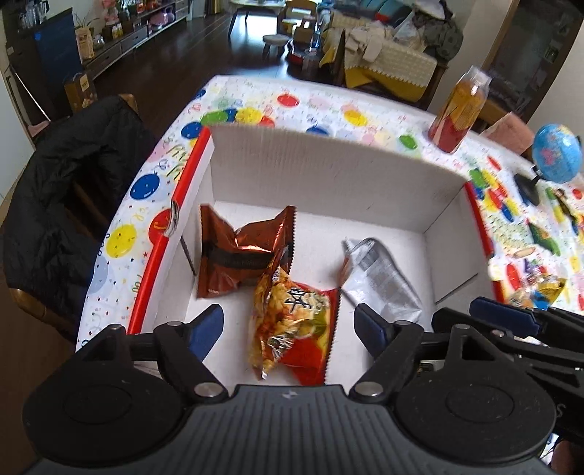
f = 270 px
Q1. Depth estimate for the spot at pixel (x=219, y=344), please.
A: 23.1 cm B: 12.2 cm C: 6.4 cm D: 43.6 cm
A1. A

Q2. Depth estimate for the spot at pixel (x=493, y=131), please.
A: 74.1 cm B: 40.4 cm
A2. A

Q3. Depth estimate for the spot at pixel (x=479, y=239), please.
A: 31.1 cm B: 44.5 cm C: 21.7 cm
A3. C

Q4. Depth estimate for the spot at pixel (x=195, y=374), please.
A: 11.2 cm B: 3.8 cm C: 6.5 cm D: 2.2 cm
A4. C

